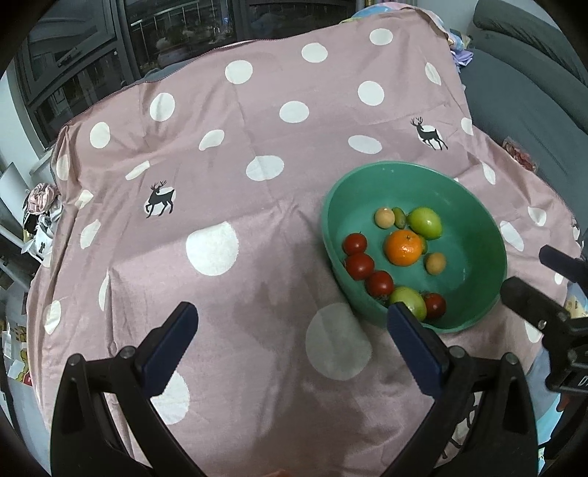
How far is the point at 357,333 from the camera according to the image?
181mm

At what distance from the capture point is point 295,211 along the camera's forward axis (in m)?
0.271

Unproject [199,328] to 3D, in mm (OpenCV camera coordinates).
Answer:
(-107, 99, 222)

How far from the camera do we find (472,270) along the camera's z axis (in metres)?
0.209

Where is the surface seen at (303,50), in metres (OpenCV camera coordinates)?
(0.022, -0.488, 0.426)

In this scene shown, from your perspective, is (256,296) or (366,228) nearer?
(256,296)

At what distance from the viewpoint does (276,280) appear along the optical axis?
0.242 m

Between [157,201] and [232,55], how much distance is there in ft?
1.319

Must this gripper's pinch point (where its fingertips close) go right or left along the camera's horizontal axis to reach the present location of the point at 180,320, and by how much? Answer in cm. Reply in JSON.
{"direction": "left", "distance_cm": 5.1}

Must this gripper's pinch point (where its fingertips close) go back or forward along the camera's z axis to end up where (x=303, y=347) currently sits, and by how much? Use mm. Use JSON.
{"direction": "forward", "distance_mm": 70}

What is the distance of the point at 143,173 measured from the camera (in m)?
0.415

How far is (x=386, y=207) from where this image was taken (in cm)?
27.8

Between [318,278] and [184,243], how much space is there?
170mm

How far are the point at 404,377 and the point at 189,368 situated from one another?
0.214 m

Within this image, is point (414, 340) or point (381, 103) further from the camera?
point (381, 103)

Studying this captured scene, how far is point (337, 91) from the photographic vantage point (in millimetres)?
457

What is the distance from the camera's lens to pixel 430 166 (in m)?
0.359

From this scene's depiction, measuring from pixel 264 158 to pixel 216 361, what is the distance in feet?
1.099

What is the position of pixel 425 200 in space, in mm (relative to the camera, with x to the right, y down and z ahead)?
(176, -54, 264)

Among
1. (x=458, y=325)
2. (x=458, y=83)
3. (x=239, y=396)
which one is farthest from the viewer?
(x=458, y=83)

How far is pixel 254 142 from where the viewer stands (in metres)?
0.421

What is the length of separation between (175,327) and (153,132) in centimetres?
53.7

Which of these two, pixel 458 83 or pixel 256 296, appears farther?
pixel 458 83

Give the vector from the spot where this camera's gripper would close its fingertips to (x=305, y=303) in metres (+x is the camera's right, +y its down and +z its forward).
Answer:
(0.010, 0.029, 0.087)

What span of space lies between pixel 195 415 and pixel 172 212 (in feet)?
0.971

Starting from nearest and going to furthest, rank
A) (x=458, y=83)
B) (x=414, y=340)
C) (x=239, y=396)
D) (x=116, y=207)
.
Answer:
(x=414, y=340) → (x=239, y=396) → (x=116, y=207) → (x=458, y=83)

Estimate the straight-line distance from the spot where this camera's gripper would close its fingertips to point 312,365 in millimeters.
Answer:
105
